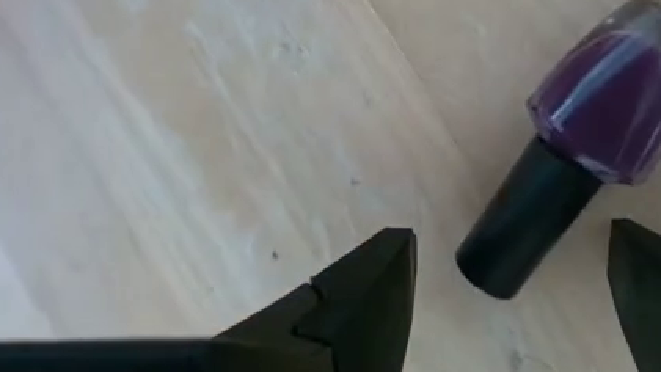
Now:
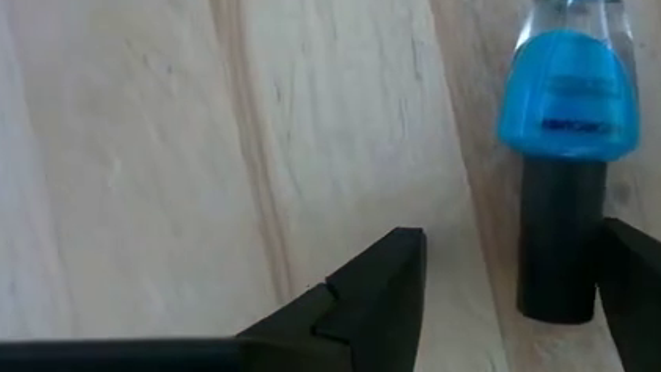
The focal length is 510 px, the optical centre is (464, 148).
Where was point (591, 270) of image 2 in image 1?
on the gripper
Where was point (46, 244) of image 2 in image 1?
[431, 149]
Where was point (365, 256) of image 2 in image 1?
on the gripper
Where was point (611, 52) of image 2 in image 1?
moved
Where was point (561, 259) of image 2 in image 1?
moved
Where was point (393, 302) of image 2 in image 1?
on the gripper
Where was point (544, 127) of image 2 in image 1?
moved
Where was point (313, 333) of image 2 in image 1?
on the gripper
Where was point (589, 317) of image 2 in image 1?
on the gripper
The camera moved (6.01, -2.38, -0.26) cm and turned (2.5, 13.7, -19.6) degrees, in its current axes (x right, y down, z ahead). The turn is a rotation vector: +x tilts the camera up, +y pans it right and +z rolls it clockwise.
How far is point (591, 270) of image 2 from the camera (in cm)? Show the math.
Match in image 1: it moves with the camera, so can't triangulate
Depth by eye ~ 9.9 cm
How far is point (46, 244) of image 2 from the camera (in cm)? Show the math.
Match in image 1: (431, 149)
Lens distortion: small
Without the rotation = (431, 149) rotated by (-2.5, -13.7, 19.6) degrees = (304, 138)
Disparity in x = 304 - 46 = 258 px
Pixels from centre = 304 - 464 = -160 px
Depth = (focal length * move right - pixels from centre * move ahead) / disparity = (510 * 6.01 - (-160) * (-0.26)) / 258 = (3065.1 - 41.6) / 258 = 3023.5 / 258 = 11.7 cm
